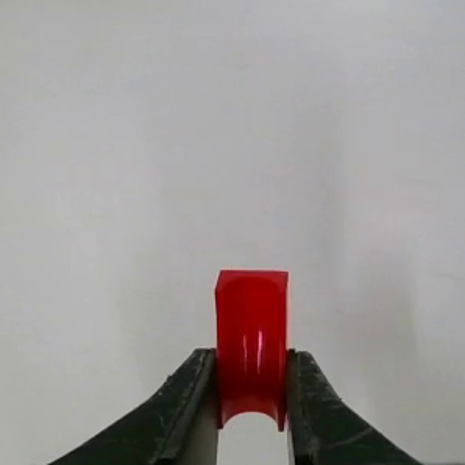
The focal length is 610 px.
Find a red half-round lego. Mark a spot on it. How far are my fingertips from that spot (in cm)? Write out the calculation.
Where the fingertips would meet: pixel (250, 364), depth ≈ 14.9 cm
Red half-round lego: pixel (250, 297), depth ≈ 12.7 cm
Ahead = object depth − fingertip depth = 12.7 − 14.9 = -2.2 cm
Right of the fingertips ≈ 0.1 cm
Down from the fingertips ≈ -1.6 cm
Straight-line distance = √(ahead² + right² + down²) = √((-2.2)² + 0.1² + (-1.6)²) = 2.7 cm
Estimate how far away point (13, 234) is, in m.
0.263
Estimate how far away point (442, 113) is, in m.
0.180
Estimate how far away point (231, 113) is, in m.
0.204
